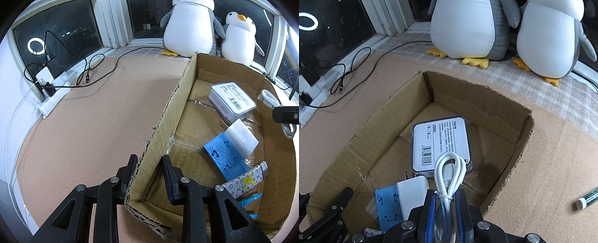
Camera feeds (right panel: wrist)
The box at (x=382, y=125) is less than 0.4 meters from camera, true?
Yes
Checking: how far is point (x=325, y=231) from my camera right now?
Looks like 0.11 meters.
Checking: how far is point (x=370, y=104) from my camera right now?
0.31 meters from the camera.
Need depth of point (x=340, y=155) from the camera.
The camera is 0.17 meters from point (x=340, y=155).
